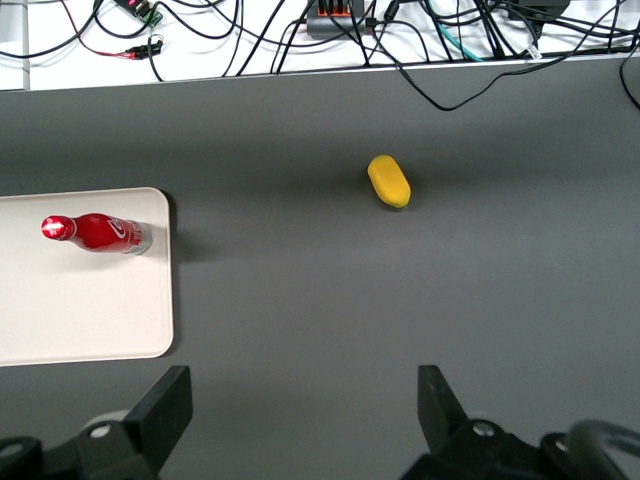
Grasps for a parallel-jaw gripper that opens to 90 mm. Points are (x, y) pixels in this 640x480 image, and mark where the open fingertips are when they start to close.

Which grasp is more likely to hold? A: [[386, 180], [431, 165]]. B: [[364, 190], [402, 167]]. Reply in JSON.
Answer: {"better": "B", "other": "finger_hits_object"}

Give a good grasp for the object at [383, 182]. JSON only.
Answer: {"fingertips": [[365, 196], [410, 175]]}

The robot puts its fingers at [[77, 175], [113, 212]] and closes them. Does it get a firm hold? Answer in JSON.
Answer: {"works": false, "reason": "misses"}

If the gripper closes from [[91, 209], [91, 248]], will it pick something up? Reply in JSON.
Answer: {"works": false, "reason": "slips"}

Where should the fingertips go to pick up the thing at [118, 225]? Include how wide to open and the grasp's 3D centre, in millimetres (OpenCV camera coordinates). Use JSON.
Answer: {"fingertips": [[77, 210], [77, 249]], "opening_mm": 48, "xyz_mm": [-297, -13, 459]}

